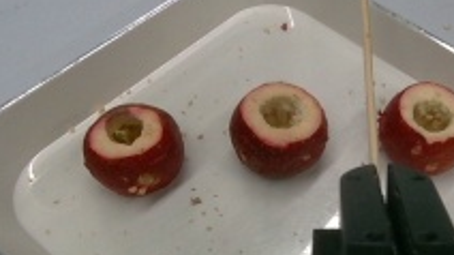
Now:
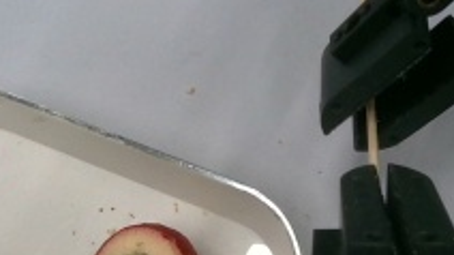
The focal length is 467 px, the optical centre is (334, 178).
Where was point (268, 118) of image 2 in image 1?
out of view
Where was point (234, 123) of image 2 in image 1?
out of view
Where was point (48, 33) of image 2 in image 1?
out of view
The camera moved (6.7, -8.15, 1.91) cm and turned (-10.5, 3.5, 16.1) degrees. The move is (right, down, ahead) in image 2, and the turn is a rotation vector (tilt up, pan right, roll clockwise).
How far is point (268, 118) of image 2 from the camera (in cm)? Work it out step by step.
Match in image 1: out of view, so can't triangulate
Depth ≈ 17.1 cm
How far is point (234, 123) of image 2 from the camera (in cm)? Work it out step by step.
Match in image 1: out of view, so can't triangulate
Depth ≈ 17.0 cm
